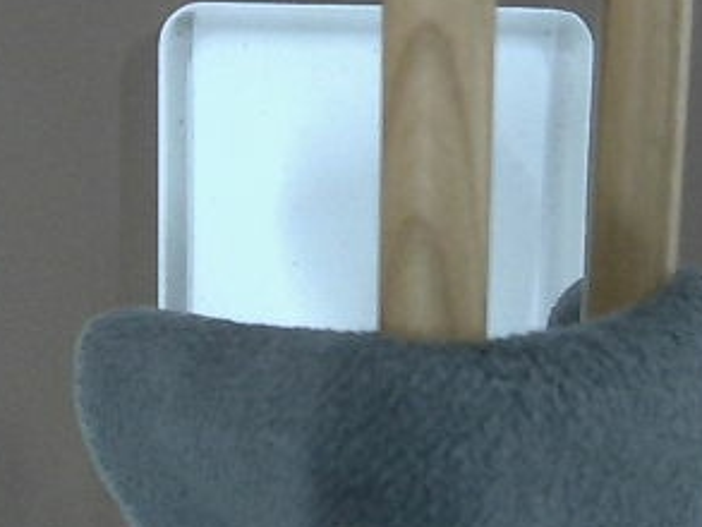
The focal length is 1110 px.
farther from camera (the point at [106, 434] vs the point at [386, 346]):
the point at [106, 434]
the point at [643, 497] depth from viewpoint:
0.147 metres
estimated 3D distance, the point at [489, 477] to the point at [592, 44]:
0.169 metres
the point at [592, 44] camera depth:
0.278 metres
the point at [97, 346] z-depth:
0.180 metres
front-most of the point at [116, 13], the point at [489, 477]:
the point at [489, 477]
